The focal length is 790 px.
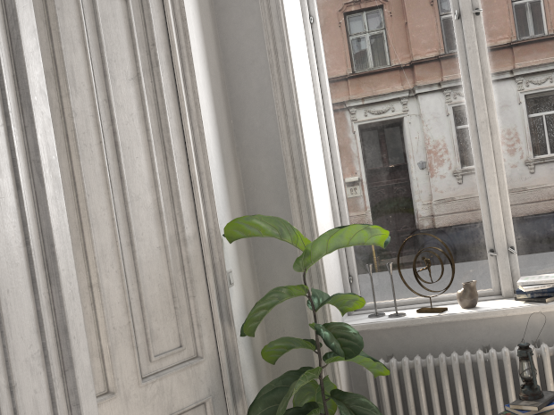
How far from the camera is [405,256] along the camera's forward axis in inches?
175

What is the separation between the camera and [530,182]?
168 inches

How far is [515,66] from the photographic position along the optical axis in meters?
4.23

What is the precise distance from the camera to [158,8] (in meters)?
3.37

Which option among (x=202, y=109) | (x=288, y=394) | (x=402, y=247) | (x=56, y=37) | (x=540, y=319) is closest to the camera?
(x=56, y=37)

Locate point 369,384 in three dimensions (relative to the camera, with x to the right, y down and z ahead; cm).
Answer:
(48, 92, 411)

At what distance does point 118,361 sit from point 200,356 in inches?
18.1

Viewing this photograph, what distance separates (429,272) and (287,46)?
1404mm

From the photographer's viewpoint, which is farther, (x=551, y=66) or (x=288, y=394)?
(x=551, y=66)

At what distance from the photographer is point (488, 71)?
13.9ft

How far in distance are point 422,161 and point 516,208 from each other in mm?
569

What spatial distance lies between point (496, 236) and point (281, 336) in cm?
128

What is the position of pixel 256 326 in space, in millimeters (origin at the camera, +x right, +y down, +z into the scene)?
(-92, 524, 3503)

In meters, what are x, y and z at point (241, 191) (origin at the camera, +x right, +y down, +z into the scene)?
(-0.18, -0.08, 4.10)

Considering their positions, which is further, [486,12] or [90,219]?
[486,12]

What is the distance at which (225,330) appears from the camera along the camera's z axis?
138 inches

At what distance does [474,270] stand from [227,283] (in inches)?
61.3

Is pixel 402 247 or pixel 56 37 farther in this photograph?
pixel 402 247

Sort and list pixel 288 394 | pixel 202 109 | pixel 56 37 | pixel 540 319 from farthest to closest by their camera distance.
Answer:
pixel 540 319, pixel 202 109, pixel 288 394, pixel 56 37

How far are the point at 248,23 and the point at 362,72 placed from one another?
2.48ft

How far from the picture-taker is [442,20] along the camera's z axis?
4.31m

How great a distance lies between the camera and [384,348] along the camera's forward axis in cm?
427

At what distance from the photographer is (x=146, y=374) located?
10.3 ft
